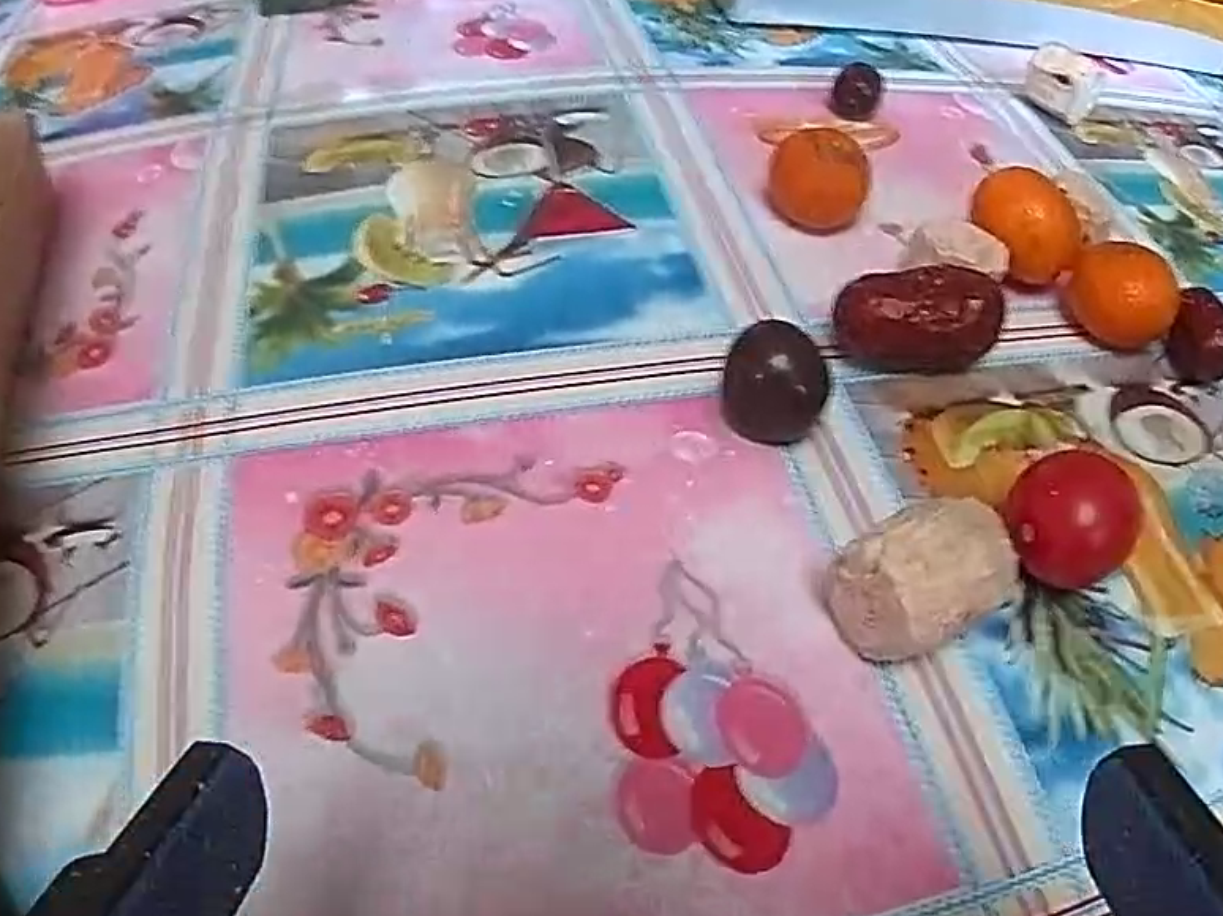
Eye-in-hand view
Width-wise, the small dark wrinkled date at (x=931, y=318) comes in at 2.6 cm.
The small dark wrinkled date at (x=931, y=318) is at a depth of 22.7 cm.
